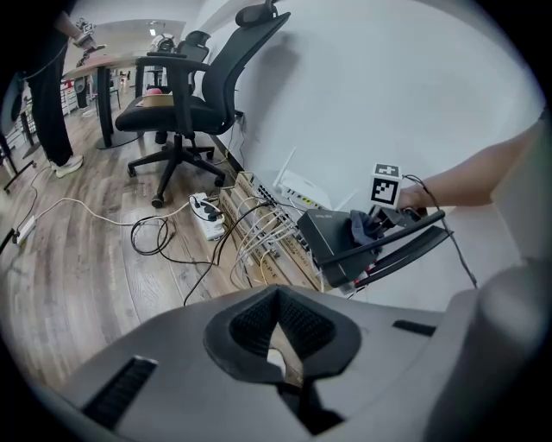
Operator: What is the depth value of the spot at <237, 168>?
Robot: About 38.1 in
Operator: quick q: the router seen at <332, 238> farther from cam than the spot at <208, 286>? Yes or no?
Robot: No
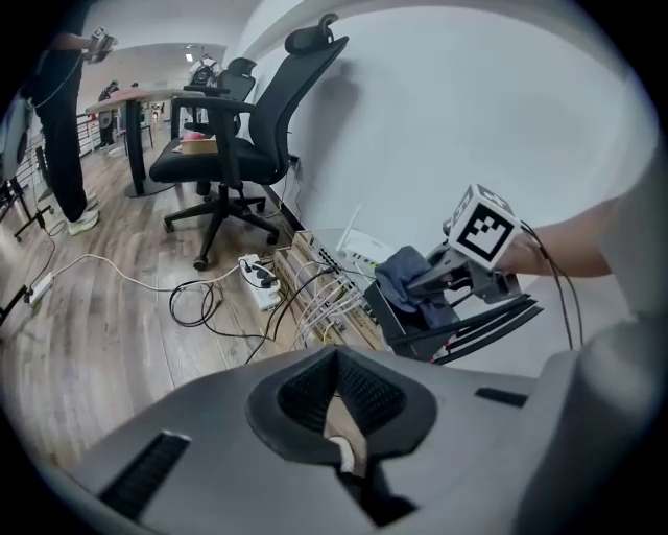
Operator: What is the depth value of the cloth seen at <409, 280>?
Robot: About 9.9 in
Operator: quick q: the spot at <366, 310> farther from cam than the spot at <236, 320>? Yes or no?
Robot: No
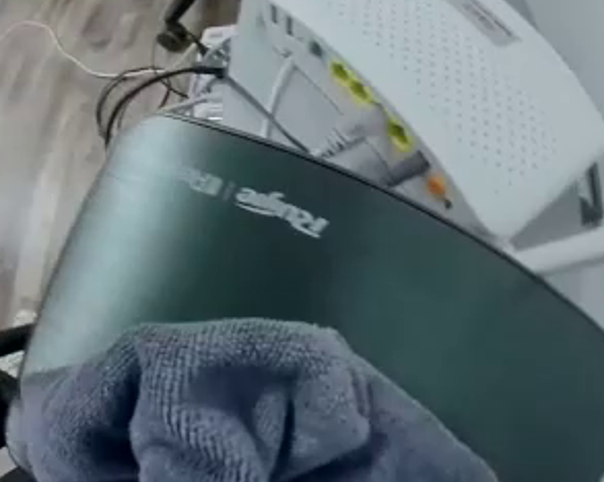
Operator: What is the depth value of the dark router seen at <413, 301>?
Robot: About 4.1 in
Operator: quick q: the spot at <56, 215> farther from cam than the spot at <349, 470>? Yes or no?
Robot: Yes
